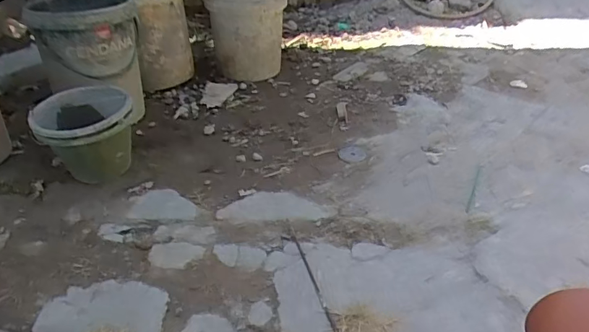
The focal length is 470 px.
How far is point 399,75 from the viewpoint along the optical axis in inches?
69.37

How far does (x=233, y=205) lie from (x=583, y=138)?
1.05 meters

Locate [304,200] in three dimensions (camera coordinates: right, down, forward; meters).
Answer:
(0.025, 0.085, 1.161)

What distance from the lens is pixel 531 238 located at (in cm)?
101.1

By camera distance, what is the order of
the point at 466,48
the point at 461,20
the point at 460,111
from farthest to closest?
the point at 461,20 > the point at 466,48 > the point at 460,111

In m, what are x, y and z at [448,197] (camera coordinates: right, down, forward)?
(0.384, 0.078, 1.164)

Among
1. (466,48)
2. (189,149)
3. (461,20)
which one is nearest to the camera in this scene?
(189,149)

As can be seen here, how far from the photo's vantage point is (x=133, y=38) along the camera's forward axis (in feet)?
4.39

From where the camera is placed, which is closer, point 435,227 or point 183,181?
point 435,227

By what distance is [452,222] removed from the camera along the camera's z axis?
3.563 feet

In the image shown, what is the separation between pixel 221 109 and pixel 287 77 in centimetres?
33.9

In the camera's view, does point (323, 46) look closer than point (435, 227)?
No

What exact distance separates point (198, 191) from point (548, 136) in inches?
40.90

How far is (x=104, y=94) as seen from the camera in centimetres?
118.0

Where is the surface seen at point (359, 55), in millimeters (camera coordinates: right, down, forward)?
(268, -454, 1916)

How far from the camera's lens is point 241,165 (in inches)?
50.06

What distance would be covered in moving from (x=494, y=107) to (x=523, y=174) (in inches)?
14.97

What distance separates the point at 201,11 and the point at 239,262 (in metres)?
1.50

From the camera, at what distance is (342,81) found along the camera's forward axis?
1.68 m

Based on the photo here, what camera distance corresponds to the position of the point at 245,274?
3.048ft

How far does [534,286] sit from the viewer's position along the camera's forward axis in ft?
2.94

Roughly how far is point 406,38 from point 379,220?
4.003 ft

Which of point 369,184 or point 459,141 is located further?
point 459,141
